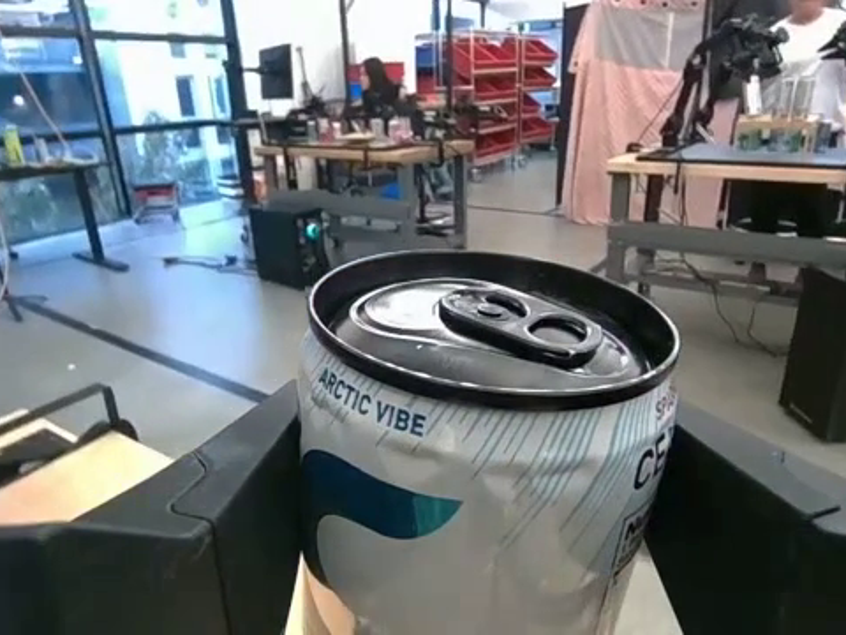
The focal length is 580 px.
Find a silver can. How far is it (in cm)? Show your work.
Pixel: (489, 360)
Edges: (302, 442), (668, 442)
Apparent span = 668 - 302 = 366 px
Actual span ≈ 5.1 cm
Distance = focal length × actual span / apparent span = 580 × 5.1 / 366 = 8.1 cm
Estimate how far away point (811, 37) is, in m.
2.239
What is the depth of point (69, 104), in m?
4.123
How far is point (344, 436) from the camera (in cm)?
7.4
